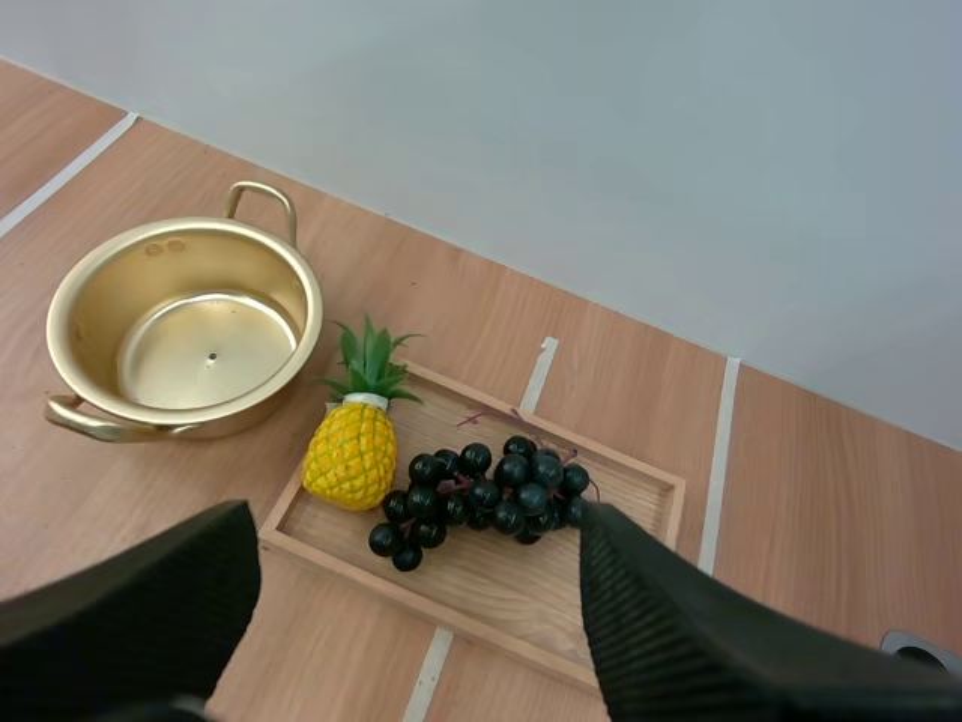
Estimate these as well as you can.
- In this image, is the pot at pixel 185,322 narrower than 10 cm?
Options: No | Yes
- No
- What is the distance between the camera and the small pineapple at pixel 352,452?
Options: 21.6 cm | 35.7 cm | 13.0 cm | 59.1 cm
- 35.7 cm
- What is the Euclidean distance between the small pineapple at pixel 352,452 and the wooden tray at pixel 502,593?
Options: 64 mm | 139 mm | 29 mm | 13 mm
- 139 mm
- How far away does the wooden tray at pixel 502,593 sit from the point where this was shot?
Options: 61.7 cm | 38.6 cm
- 38.6 cm
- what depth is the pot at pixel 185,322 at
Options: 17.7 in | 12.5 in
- 17.7 in
